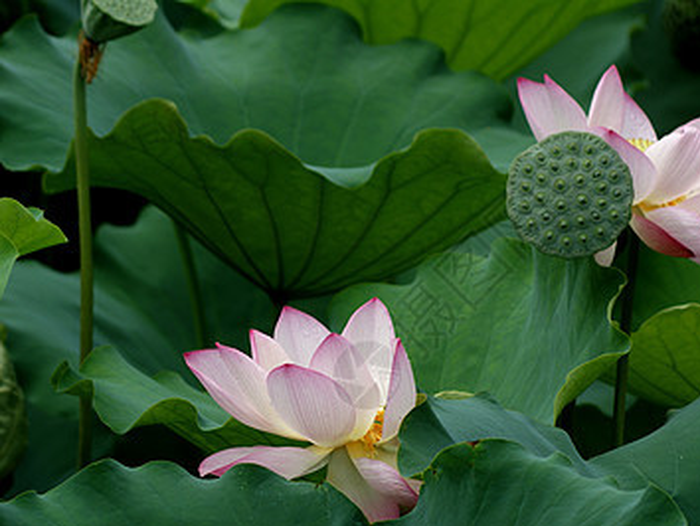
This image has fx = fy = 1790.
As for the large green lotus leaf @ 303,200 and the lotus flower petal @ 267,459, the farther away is the large green lotus leaf.
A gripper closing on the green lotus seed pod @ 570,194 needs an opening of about nine centimetres.
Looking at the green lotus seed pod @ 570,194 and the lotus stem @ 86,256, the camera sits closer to the green lotus seed pod.
